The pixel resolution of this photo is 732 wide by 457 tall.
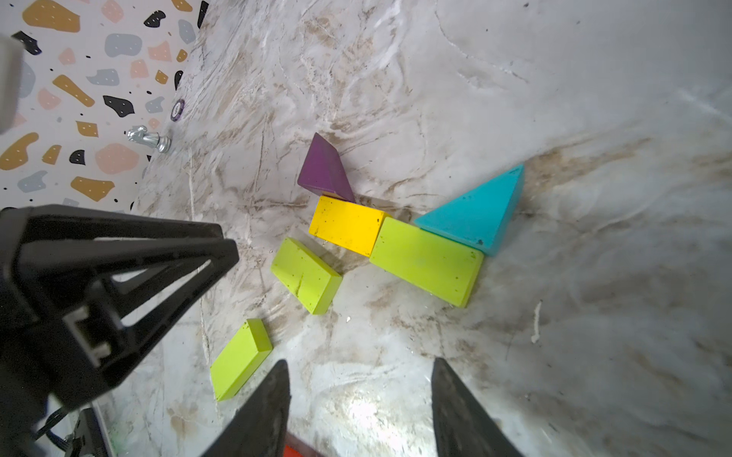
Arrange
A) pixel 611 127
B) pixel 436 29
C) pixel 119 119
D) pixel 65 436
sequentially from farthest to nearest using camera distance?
pixel 119 119, pixel 65 436, pixel 436 29, pixel 611 127

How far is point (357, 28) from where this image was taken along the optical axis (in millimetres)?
246

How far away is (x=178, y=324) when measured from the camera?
0.295m

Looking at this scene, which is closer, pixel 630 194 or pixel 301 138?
pixel 630 194

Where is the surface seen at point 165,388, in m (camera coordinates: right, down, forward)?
(-0.212, 0.164, 0.279)

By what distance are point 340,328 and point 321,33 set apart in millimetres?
279

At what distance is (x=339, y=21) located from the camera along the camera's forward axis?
0.862ft

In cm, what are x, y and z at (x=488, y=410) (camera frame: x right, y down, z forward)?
(6.3, 8.5, 12.7)

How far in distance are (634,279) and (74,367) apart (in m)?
0.235

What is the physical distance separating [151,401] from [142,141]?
35.6 centimetres

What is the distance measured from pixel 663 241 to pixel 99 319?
0.798 ft

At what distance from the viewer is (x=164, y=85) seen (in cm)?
52.1

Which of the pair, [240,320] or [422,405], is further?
[240,320]

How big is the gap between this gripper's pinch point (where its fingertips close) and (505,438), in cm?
4.8

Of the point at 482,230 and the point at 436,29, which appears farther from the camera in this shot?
the point at 436,29

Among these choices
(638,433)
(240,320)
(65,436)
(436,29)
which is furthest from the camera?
(65,436)

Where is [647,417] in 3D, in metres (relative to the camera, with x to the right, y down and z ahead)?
(0.112, 0.069, 0.100)

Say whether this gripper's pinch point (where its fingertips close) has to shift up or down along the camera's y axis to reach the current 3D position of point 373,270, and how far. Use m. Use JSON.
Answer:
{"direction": "up", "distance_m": 0.022}

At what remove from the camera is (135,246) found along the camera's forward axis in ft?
0.377

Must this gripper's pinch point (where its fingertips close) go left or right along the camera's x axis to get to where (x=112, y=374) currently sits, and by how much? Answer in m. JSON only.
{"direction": "left", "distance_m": 0.113}

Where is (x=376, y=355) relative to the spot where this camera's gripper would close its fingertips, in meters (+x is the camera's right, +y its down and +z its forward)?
(0.010, 0.026, 0.068)

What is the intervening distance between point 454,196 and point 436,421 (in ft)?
0.368

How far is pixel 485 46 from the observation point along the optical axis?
172 millimetres

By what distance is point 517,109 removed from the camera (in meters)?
0.152

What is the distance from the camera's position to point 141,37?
0.481 m

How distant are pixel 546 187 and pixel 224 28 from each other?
1.708ft

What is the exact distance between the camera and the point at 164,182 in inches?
16.19
